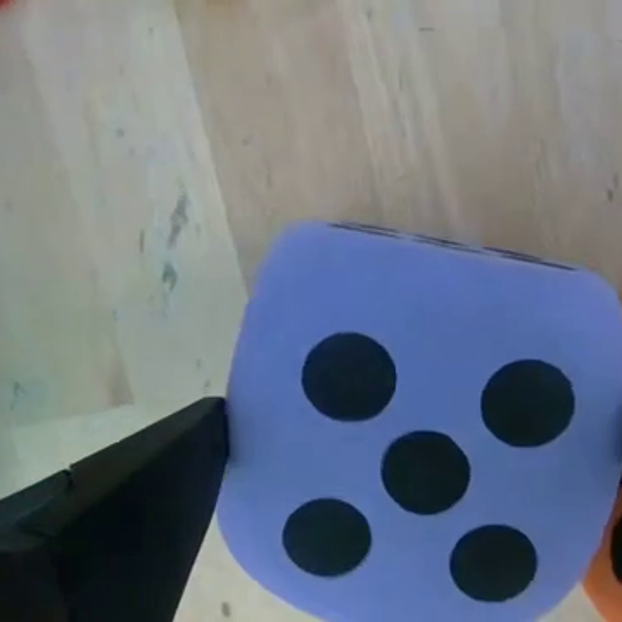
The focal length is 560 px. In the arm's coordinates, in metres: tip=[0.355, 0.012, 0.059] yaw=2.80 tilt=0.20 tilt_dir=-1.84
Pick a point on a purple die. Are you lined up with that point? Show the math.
Purple die: pixel (431, 377)
Going straight down, the gripper lands at: (424, 414)
Gap right in the picture: about 0.000 m
Gap up in the picture: about 0.009 m
Picture right, in the arm's axes = (cos(yaw), sin(yaw)) = (cos(2.80), sin(2.80)) = (-0.942, 0.335)
Picture up, in the arm's axes = (-sin(yaw), cos(yaw)) = (-0.335, -0.942)
Move = gap right * picture right + gap up * picture up = 0.000 * (-0.942, 0.335) + 0.009 * (-0.335, -0.942) = (-0.003, -0.008) m
Target = tip + move = (0.355, 0.012) + (-0.003, -0.008) = (0.352, 0.004) m
Length of the move = sqrt((-0.003)^2 + (-0.008)^2) = 0.009 m
Lined up (within 0.02 m)? 0.009 < 0.02, so yes
